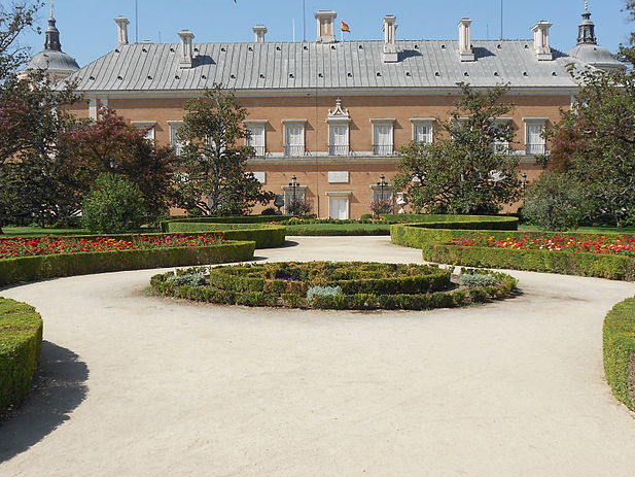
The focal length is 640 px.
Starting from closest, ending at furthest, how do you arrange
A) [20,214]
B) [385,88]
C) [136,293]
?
[136,293], [20,214], [385,88]

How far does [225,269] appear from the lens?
11146 mm

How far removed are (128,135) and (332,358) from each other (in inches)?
909

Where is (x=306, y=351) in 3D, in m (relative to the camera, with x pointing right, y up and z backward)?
(-0.12, -1.21, -6.80)

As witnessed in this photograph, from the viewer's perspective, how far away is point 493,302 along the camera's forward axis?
10031 millimetres

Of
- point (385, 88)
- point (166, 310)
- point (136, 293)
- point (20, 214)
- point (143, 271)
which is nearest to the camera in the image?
point (166, 310)

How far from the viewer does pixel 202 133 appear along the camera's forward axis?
1300 inches

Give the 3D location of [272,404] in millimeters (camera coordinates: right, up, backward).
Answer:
(-367, -1340, -5115)

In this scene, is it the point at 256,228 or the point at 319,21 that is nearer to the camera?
the point at 256,228

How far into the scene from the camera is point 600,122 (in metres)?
27.6

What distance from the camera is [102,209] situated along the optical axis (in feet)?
62.9

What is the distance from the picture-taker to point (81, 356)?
258 inches

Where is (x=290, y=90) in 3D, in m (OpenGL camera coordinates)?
(-1.81, 9.90, -42.83)

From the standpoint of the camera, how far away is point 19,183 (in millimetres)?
29588

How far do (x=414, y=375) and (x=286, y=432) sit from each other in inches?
72.2

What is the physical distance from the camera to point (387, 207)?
41.3m

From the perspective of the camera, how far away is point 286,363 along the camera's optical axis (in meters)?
6.33

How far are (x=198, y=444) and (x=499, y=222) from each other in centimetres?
1997

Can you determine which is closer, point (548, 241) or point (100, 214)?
point (548, 241)

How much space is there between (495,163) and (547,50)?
18.2 m

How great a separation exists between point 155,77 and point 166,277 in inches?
1389

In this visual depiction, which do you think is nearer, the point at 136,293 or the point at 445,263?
the point at 136,293

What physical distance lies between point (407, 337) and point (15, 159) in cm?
3312
